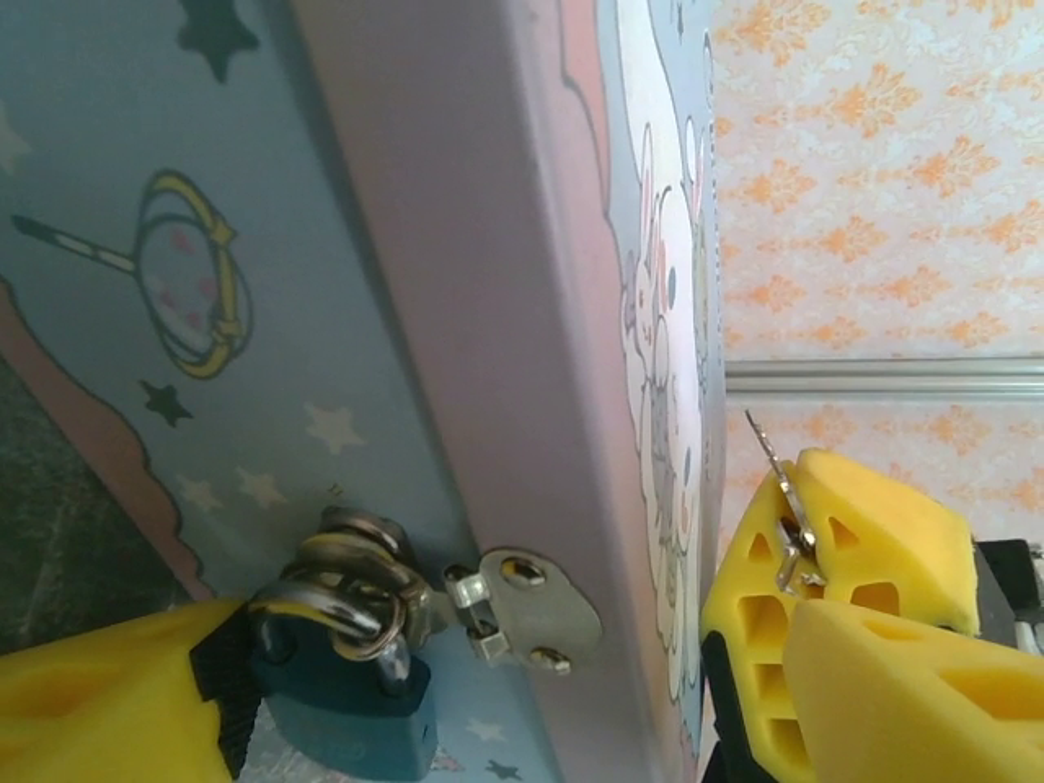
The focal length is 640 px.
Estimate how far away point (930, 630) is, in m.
0.08
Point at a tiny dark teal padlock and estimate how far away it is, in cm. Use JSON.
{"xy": [356, 716], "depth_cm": 7.9}
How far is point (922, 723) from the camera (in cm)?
6.2
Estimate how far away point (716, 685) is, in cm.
13.3
